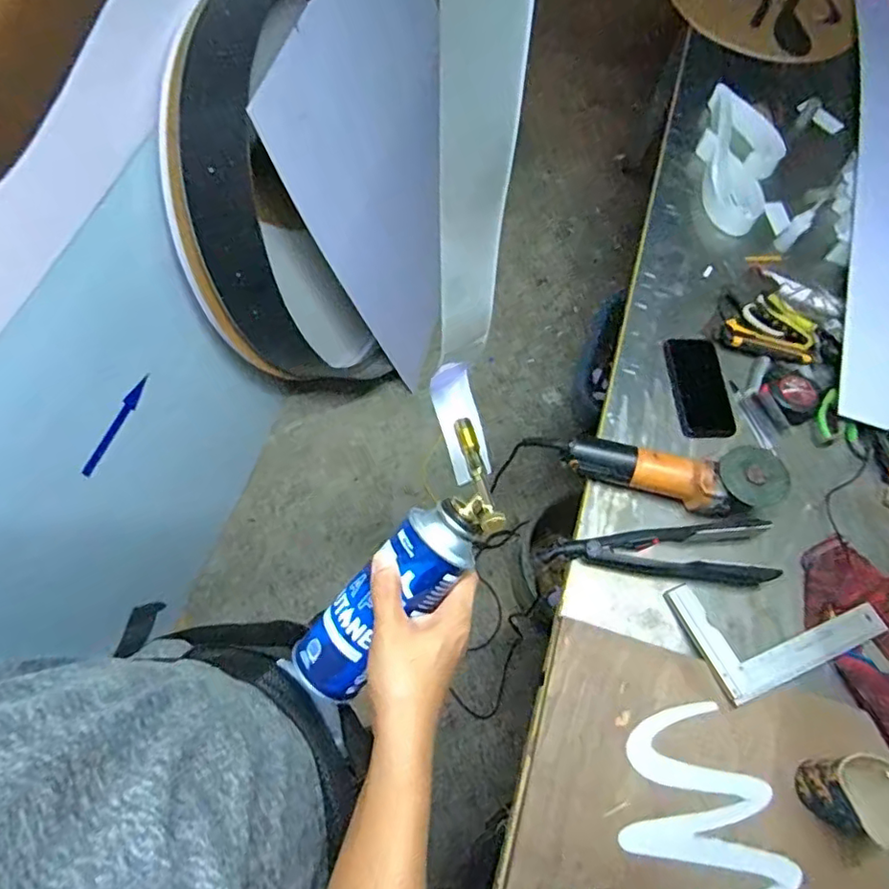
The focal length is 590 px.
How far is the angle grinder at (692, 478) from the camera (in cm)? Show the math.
Edges: (573, 469), (791, 479)
Physical span ~ 29.7 cm
Span in the image = sqrt((791 - 573)**2 + (479 - 469)**2) = 218 px
Depth = focal length * physical span / span in the image = 590 * 29.7 / 218 = 80.4 cm
